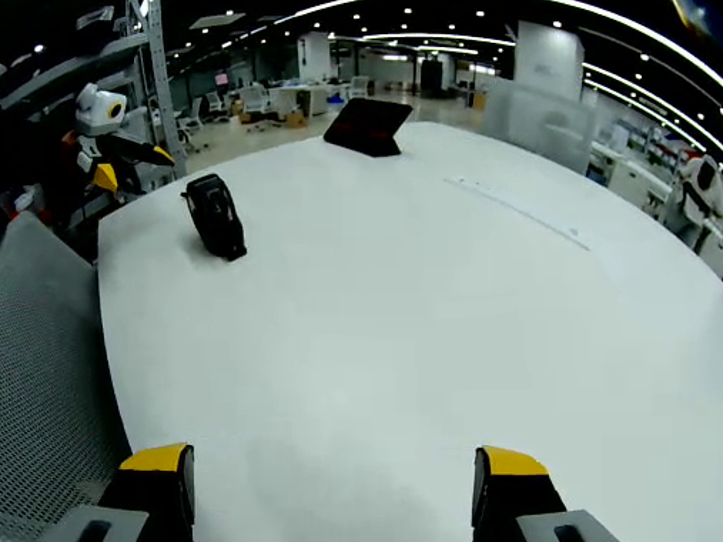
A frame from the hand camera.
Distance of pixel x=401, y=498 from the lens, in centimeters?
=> roughly 14.0 centimeters
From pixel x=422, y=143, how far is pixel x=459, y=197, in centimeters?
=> roughly 37.9 centimeters
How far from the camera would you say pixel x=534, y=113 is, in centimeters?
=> roughly 89.6 centimeters
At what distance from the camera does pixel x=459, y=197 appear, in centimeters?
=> roughly 47.8 centimeters
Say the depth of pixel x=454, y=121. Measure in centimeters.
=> roughly 406.6 centimeters
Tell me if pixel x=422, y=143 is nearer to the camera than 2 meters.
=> yes
